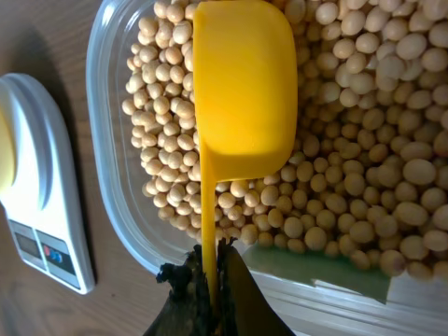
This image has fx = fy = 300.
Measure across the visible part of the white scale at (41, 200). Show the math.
Actual size ≈ 21.8 cm
Opposite edges: (17, 74), (53, 278)
Size in the image = √((53 − 17)² + (278 − 74)²) = 207 px
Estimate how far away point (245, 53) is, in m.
0.085
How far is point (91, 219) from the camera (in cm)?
29.0
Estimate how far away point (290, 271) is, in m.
0.100
